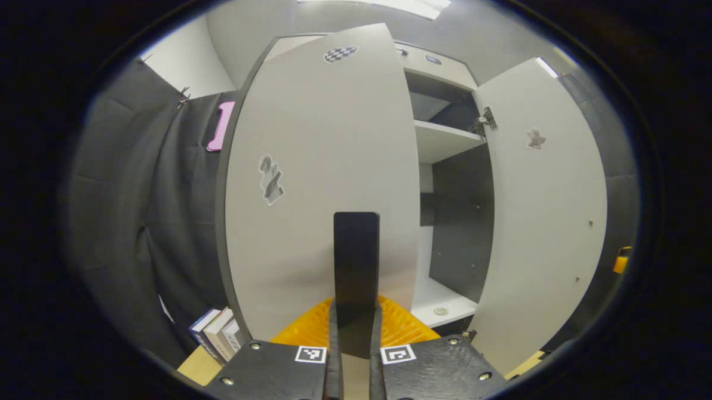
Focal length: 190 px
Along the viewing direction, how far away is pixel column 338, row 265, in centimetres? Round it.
12 centimetres.
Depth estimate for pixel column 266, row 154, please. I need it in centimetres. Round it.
21 centimetres.
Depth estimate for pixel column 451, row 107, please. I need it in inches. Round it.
19 inches.
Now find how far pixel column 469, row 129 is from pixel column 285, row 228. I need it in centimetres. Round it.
52 centimetres.
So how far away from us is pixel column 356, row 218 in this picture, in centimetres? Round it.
13 centimetres.
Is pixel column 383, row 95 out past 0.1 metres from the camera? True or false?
True.
